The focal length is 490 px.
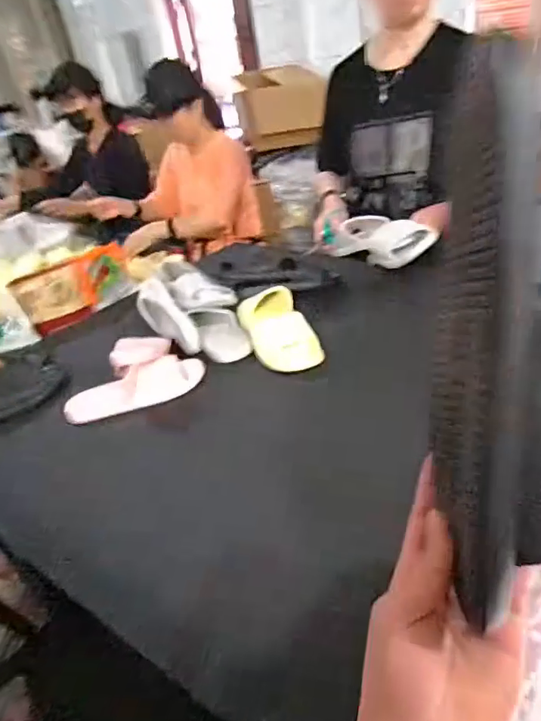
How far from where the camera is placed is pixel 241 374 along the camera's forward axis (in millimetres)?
958

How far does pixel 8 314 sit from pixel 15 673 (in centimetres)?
100.3

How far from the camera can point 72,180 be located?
2.61 meters

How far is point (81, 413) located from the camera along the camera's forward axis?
2.923 ft

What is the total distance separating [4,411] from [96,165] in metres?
1.96

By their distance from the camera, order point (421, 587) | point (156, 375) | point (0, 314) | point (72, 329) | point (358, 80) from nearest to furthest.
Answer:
1. point (421, 587)
2. point (156, 375)
3. point (358, 80)
4. point (72, 329)
5. point (0, 314)

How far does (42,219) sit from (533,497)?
6.735 feet

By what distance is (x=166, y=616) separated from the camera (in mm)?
856

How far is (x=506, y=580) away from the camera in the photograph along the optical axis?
19.7 cm

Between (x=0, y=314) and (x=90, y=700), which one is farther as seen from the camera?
(x=0, y=314)

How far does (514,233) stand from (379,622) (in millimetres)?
1833

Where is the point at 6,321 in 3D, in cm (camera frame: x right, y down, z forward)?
(-76.5, -11.4, 155.1)

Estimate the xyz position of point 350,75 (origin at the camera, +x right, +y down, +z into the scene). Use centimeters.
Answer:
(19.6, -68.2, 116.3)

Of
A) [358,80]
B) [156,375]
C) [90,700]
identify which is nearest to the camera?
[90,700]

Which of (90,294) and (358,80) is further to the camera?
(90,294)

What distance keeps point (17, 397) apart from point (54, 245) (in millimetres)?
1098

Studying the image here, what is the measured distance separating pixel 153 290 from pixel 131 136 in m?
1.81

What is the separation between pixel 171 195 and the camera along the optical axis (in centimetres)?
188.6

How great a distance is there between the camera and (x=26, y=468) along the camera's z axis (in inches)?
47.46

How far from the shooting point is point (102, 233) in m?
1.80

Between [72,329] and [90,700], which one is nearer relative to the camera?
[90,700]

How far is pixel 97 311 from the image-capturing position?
134.9 centimetres

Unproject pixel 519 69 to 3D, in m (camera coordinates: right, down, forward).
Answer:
(0.959, -1.117, 1.792)
